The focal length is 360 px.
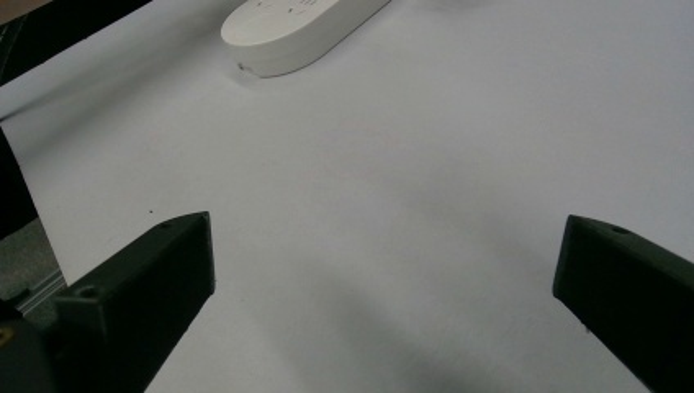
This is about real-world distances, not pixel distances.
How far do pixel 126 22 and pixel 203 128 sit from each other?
336 mm

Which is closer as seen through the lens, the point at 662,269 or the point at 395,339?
the point at 662,269

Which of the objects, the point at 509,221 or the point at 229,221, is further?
the point at 229,221

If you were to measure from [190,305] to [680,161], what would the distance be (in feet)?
0.643

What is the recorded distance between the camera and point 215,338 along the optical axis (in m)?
0.166

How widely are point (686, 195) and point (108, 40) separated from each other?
22.97 inches

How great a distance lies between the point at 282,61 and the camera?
273 millimetres

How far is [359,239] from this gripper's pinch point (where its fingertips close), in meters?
0.064

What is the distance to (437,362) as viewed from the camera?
5.27 inches

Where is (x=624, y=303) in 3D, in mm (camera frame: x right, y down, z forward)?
(56, 22, 71)

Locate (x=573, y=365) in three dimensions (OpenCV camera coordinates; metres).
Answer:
(0.078, 0.058, 0.121)

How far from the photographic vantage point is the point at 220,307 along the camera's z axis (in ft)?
0.576

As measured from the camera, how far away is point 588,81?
0.627ft

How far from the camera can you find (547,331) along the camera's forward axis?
0.424 ft

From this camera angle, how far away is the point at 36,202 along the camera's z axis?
27.7 centimetres

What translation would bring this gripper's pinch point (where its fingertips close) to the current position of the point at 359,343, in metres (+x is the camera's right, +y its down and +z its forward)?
(-0.004, 0.054, 0.034)

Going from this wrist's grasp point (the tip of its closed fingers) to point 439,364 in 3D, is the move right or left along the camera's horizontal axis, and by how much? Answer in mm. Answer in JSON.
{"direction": "right", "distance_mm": 26}

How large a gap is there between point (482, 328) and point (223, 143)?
20.2 cm

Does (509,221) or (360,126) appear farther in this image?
(360,126)

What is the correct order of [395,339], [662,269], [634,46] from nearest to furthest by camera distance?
[662,269]
[395,339]
[634,46]

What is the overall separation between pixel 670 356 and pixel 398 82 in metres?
0.204

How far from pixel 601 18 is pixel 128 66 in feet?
1.415

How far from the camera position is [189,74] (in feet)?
1.088

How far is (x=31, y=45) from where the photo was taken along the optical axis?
50.4 centimetres

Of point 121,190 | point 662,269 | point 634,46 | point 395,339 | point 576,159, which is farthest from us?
point 121,190

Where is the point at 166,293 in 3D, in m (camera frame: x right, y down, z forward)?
(-0.037, 0.020, 0.072)

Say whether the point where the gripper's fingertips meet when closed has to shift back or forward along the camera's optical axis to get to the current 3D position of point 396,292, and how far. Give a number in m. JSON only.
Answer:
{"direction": "forward", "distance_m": 0.042}
